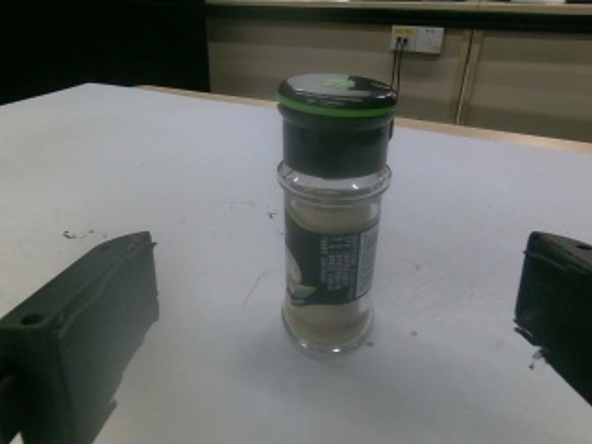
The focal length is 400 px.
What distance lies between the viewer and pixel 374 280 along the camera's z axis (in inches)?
8.38

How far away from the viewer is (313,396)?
15.4 cm

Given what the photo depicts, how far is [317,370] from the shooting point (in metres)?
0.164

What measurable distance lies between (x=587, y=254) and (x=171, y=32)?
1.418 m

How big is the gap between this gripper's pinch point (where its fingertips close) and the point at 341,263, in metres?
0.038

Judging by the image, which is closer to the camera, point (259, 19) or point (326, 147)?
point (326, 147)

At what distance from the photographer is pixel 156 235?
0.831ft

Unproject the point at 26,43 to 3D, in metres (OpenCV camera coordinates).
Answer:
(-0.599, -0.398, 0.895)

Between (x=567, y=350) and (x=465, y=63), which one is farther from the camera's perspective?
(x=465, y=63)

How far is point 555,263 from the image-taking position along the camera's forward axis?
0.081 meters

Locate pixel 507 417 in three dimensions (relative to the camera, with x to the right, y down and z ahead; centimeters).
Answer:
(7.7, 7.1, 14.4)

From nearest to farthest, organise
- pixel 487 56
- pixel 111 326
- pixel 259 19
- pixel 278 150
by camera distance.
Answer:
1. pixel 111 326
2. pixel 278 150
3. pixel 487 56
4. pixel 259 19

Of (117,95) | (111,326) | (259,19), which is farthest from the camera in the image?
(259,19)

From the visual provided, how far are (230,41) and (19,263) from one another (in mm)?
1510

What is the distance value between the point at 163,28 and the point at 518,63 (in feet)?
3.699

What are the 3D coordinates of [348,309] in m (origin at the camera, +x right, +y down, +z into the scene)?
(0.021, 0.035, 0.162)

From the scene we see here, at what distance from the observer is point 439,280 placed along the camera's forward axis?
0.212 meters

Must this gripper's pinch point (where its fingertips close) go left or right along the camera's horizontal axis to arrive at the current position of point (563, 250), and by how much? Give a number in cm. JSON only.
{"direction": "right", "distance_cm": 4.4}

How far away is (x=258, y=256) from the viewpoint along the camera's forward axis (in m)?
0.233

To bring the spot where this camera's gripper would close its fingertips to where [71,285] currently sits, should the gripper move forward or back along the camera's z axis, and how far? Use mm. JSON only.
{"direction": "back", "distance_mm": 45}

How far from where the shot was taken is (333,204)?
0.137 metres

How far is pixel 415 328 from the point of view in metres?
0.182

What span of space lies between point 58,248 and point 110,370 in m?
0.204

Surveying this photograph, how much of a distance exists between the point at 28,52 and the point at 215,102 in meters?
0.660

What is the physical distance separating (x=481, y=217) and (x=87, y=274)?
0.829 feet

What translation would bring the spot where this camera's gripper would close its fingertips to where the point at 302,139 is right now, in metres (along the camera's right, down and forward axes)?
(-0.008, -0.033, 0.018)

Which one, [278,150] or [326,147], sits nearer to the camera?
[326,147]
